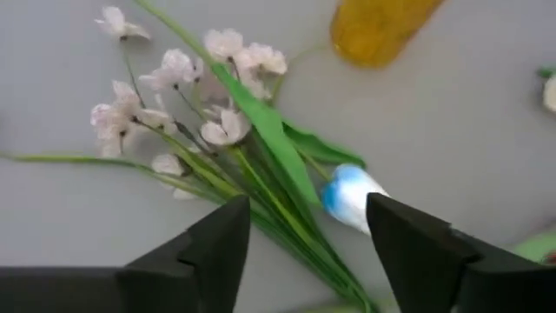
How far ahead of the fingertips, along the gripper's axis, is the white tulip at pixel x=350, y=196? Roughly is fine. 2 in.
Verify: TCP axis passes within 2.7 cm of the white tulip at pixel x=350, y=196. Nope.
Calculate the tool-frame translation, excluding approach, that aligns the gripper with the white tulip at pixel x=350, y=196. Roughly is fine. Right 1 in, then down 1 in.
